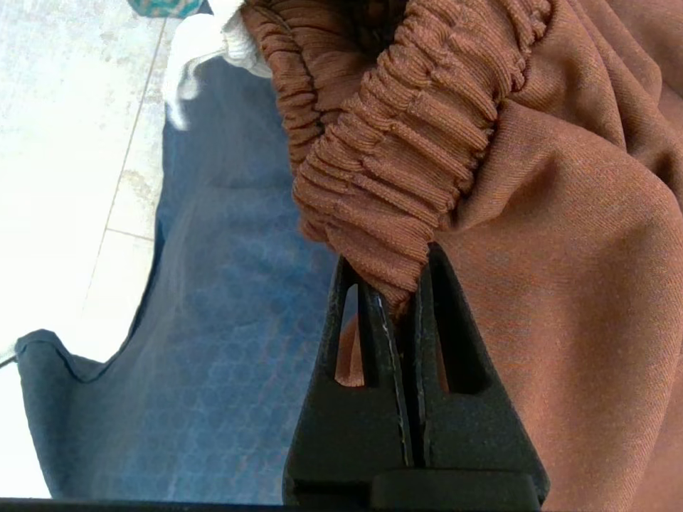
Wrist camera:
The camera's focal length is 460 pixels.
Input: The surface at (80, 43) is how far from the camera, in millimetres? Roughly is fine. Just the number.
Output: 606
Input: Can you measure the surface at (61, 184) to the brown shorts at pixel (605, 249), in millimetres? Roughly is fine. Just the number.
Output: 671
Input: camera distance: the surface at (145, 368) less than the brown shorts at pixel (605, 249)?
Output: No.
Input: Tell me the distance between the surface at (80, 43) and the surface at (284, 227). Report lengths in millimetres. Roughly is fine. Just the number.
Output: 601
